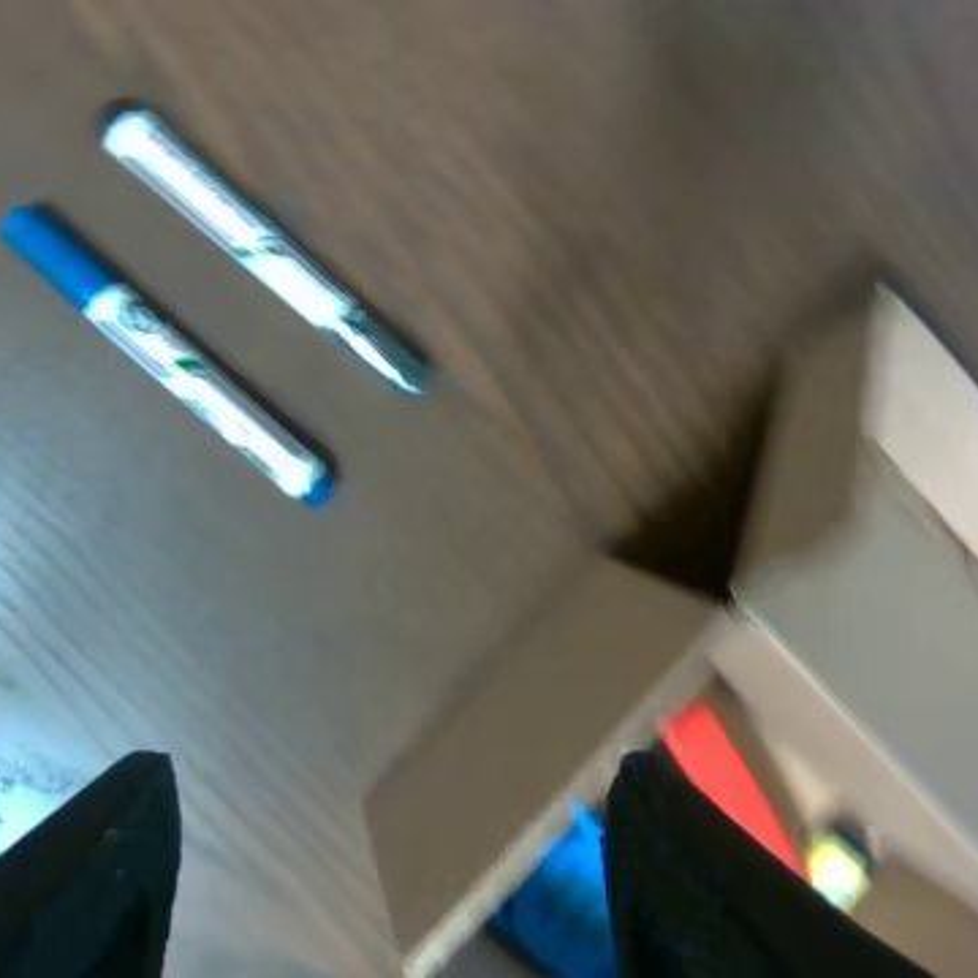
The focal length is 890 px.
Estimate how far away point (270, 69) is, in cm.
30.2
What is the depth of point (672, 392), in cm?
33.6
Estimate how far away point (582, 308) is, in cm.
32.8
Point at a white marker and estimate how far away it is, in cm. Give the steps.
Position in the image: (139, 139)
Endpoints: (110, 115), (424, 382)
Apparent size = sqrt((424 - 110)^2 + (382 - 115)^2) = 412 px
Real size: about 13.9 cm
Distance from the camera = focal length * real size / apparent size = 890 * 13.9 / 412 = 30.0 cm
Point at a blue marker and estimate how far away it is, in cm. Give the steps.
Position in the image: (42, 240)
Endpoints: (11, 211), (324, 500)
Apparent size = sqrt((324 - 11)^2 + (500 - 211)^2) = 426 px
Real size: about 14.0 cm
Distance from the camera = focal length * real size / apparent size = 890 * 14.0 / 426 = 29.2 cm
